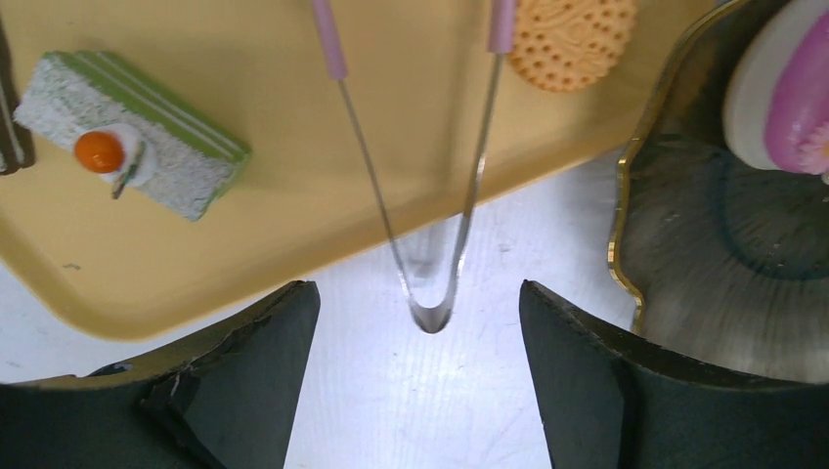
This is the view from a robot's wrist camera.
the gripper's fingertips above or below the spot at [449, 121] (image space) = below
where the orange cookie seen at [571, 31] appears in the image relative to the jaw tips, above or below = above
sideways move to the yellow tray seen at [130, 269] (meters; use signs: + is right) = -0.14
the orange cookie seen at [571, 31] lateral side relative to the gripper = right
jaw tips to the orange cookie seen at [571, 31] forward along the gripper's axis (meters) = 0.08
